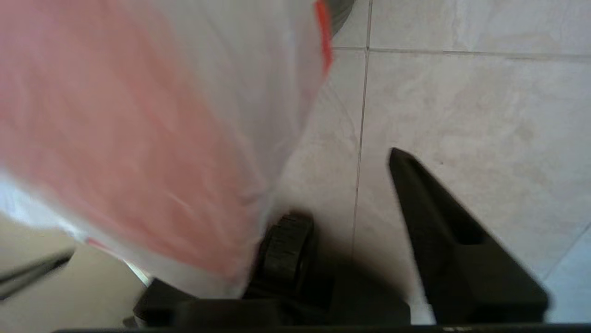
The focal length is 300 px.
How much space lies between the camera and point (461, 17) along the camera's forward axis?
0.311 m

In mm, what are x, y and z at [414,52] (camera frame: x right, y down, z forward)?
(140, -133, 348)

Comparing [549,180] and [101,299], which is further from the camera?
[101,299]

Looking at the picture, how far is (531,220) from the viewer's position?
16.67 inches

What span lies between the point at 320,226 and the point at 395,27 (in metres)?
0.373

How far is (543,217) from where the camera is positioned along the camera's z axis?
1.360ft

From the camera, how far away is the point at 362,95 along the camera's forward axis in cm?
41.0

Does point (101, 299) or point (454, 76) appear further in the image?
point (101, 299)

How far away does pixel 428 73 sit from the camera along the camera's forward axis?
358 millimetres

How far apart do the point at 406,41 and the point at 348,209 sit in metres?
0.295

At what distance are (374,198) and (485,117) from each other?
0.206m

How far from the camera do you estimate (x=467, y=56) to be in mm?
331

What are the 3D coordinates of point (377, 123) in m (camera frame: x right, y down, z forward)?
(0.118, -0.060, 0.425)

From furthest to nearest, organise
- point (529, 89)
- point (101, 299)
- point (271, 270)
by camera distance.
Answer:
1. point (101, 299)
2. point (271, 270)
3. point (529, 89)

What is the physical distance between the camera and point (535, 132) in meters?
0.354

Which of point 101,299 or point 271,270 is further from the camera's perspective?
point 101,299

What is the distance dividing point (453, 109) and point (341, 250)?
0.337 meters

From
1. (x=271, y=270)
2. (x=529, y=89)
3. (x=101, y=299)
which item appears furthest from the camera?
(x=101, y=299)

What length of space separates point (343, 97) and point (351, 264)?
344 millimetres

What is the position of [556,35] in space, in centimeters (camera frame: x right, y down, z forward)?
(26.1, -12.9, 29.4)

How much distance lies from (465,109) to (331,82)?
0.577ft

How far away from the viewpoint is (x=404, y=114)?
0.400 m

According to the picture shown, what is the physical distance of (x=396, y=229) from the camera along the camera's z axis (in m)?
0.516
